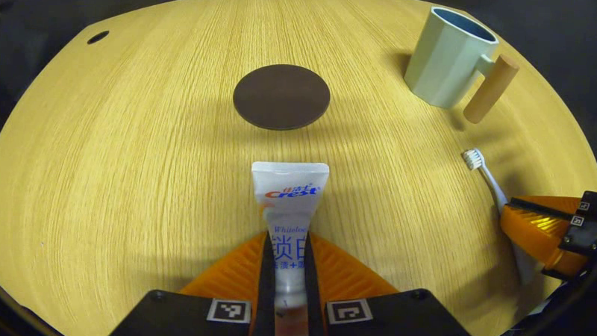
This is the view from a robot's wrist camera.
Input: Is the point at x=377, y=164 less than 0.2 meters out from the lens?
(A) Yes
(B) No
Output: (A)
Input: I need to know if the point at x=236, y=80 is closer than 0.1 meters to the camera.
(A) Yes
(B) No
Output: (B)
Input: How far away does the point at x=337, y=305 sit from the point where this was shot?
(A) 0.039 meters
(B) 0.124 meters
(C) 0.021 meters
(D) 0.069 meters
Output: (D)
Input: How far does the camera sit from the point at x=388, y=284?
(A) 0.084 meters
(B) 0.046 meters
Output: (A)
Input: How far off is the point at x=313, y=59 from whoever took this picture?
(A) 0.227 meters
(B) 0.127 meters
Output: (A)
Input: what depth is the point at x=417, y=140 at
(A) 0.182 meters
(B) 0.272 meters
(C) 0.121 meters
(D) 0.407 meters
Output: (A)
Input: In this picture, how far from the camera is the point at x=121, y=161?
(A) 0.277 meters
(B) 0.156 meters
Output: (B)
